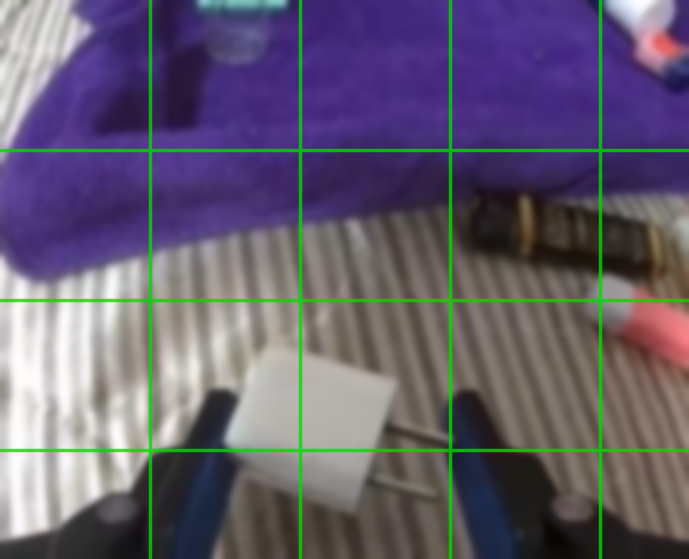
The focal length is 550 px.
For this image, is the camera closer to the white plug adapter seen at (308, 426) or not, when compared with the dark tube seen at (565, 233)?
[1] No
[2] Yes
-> 2
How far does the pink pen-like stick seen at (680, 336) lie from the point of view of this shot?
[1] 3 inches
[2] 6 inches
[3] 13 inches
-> 2
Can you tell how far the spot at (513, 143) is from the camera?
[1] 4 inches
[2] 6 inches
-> 2
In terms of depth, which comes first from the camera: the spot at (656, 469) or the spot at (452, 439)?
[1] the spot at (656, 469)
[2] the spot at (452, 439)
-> 2
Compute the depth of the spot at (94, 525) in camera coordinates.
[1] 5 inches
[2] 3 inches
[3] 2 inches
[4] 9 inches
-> 2
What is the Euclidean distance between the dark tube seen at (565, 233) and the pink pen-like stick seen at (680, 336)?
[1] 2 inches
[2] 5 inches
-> 1
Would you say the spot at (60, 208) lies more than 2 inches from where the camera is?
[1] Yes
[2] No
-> 1
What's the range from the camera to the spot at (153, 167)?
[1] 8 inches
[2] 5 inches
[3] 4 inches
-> 2
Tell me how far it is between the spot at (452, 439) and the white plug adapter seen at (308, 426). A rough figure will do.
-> 1 inch
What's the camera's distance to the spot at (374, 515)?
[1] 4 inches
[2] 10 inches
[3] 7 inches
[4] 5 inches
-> 4
